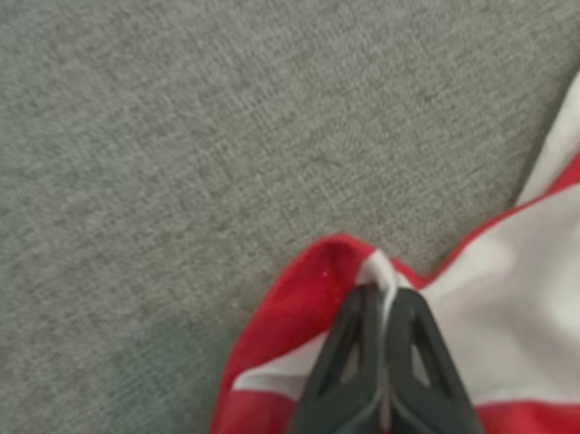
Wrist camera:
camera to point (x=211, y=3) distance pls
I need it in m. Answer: 0.108m
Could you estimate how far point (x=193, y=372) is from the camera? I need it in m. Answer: 0.098m
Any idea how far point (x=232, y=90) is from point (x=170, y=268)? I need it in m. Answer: 0.031m
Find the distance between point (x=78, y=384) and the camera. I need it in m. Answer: 0.095m
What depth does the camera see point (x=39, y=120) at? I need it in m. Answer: 0.101m
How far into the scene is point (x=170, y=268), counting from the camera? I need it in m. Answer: 0.100m
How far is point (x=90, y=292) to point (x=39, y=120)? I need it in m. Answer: 0.028m
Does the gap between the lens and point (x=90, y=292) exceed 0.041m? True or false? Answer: true
